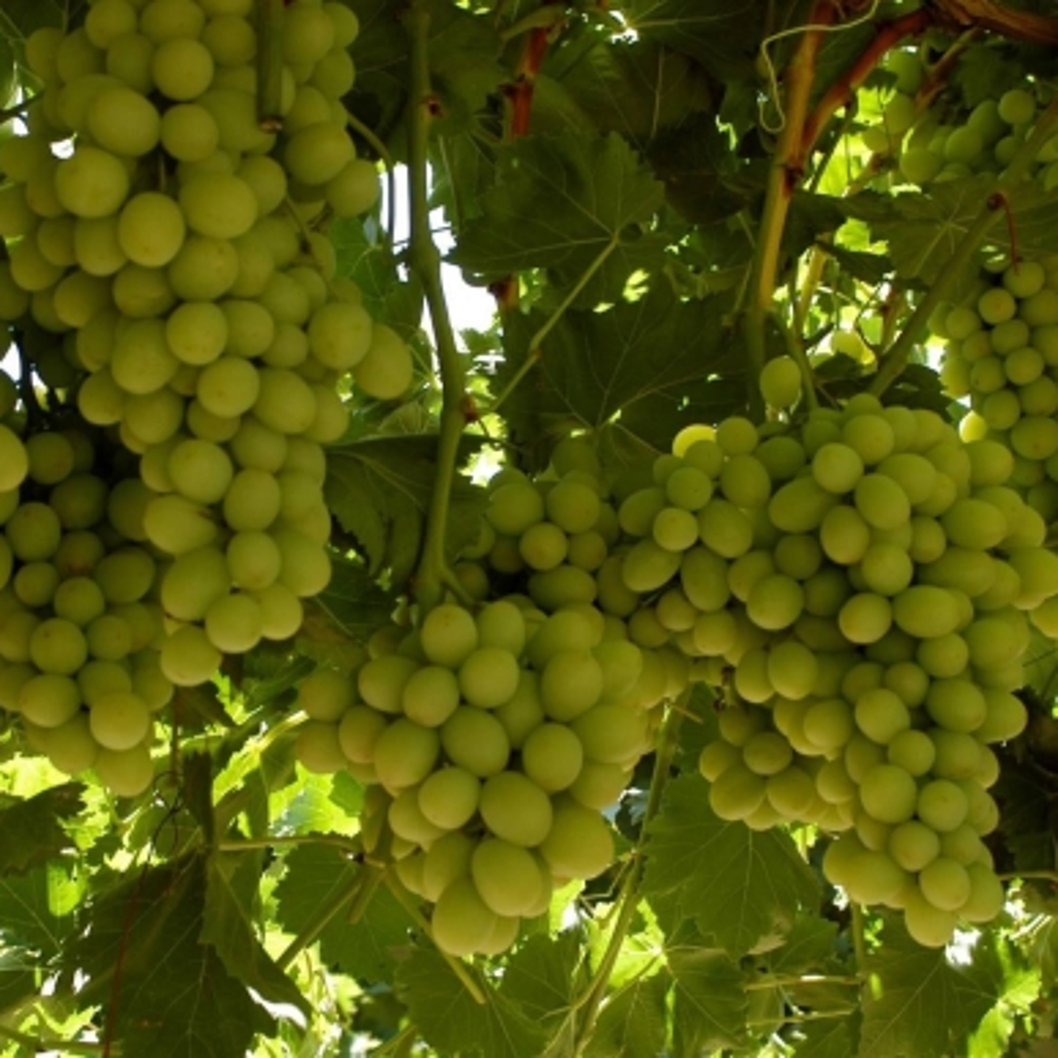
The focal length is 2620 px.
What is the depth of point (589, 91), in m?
1.249
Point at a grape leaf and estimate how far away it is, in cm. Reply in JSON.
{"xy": [952, 220], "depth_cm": 119.9}
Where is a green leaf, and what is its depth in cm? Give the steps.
Location: (632, 373)
Endpoints: (501, 384), (744, 356)
Size in the image = √((744 - 501)² + (384 - 356)²) = 245 px
Physical size ≈ 10.3 cm
Depth = focal length × physical size / size in the image = 2620 × 10.3 / 245 = 110.1 cm
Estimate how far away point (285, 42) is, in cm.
91.1
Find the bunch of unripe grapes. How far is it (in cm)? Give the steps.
Location: (851, 635)
Endpoints: (769, 367), (950, 936)
Size in the image = √((950 - 769)² + (936 - 367)²) = 597 px
Physical size ≈ 21.7 cm
Depth = focal length × physical size / size in the image = 2620 × 21.7 / 597 = 95.2 cm
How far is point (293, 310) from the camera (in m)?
0.885
